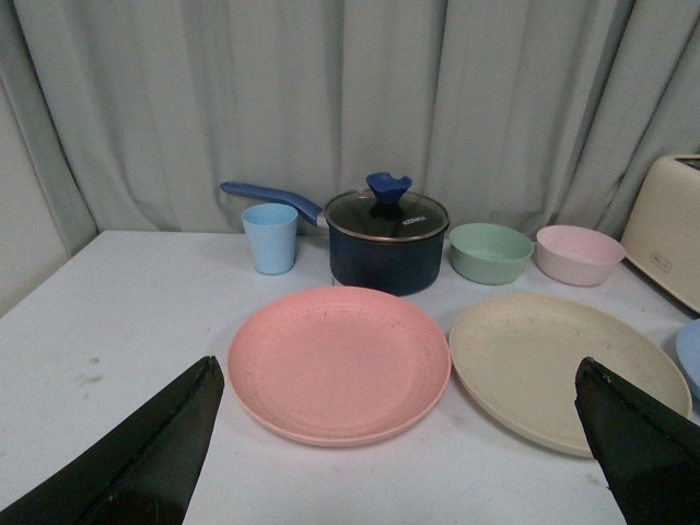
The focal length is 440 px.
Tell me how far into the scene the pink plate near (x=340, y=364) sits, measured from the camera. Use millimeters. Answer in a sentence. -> In this image, the depth of the pink plate near (x=340, y=364) is roughly 464 millimetres.
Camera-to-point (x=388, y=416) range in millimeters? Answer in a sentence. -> Measured from the camera, point (x=388, y=416) is 405 millimetres away.
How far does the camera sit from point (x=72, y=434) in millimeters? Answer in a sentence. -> By my estimate, point (x=72, y=434) is 389 millimetres from the camera.
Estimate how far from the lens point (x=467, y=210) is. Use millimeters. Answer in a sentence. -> The picture puts point (x=467, y=210) at a depth of 687 millimetres.
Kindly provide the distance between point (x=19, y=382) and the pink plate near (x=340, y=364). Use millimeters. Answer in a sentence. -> Measured point to point, point (x=19, y=382) and the pink plate near (x=340, y=364) are 330 millimetres apart.
